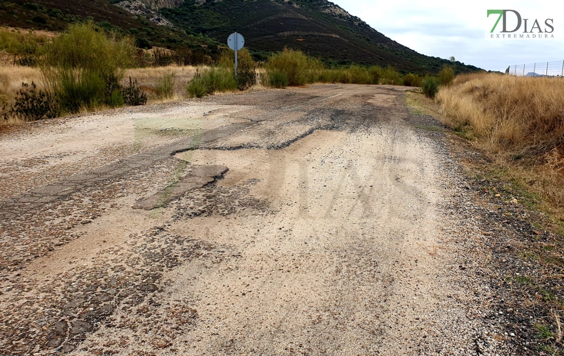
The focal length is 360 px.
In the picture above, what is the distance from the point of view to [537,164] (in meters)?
5.43

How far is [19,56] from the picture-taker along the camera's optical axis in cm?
1866

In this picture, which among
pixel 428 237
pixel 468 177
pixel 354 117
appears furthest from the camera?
pixel 354 117

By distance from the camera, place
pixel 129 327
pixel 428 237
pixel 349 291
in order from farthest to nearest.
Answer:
pixel 428 237, pixel 349 291, pixel 129 327

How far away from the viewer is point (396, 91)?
62.8 feet

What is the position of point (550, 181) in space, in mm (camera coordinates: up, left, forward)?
(-49, -3434, 4645)

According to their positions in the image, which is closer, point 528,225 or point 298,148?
point 528,225

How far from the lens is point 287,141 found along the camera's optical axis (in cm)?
585

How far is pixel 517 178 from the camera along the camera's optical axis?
4.87 meters

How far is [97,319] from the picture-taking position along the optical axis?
6.37 ft

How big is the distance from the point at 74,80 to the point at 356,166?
268 inches

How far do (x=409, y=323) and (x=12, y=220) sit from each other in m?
3.02

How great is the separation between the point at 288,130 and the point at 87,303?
499 cm

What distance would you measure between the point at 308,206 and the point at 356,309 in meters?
1.52

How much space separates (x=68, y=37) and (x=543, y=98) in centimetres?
1110

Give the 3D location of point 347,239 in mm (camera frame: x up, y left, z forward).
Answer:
(-506, -540, 2973)

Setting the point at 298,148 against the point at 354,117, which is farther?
the point at 354,117

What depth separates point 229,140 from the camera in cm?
562

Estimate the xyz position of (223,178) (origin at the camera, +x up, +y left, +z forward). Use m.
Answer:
(-0.01, 0.66, 4.09)

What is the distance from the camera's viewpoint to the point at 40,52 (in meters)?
9.94

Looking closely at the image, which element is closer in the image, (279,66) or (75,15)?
(279,66)

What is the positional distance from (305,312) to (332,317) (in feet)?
0.52

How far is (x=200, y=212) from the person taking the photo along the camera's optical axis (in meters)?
3.25
